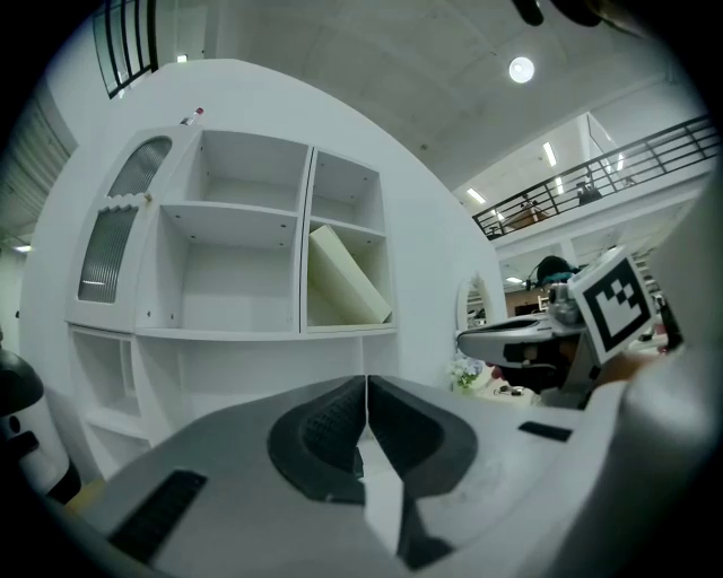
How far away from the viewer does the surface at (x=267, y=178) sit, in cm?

Looks like 59.5 centimeters.

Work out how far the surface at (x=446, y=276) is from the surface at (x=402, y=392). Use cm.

~117.0 centimeters

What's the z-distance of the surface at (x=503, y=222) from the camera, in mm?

Estimated at 3240 millimeters.

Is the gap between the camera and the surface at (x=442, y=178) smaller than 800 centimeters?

Yes

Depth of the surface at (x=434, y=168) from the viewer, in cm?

It's 376.0 centimeters away.

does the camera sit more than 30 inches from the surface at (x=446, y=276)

Yes

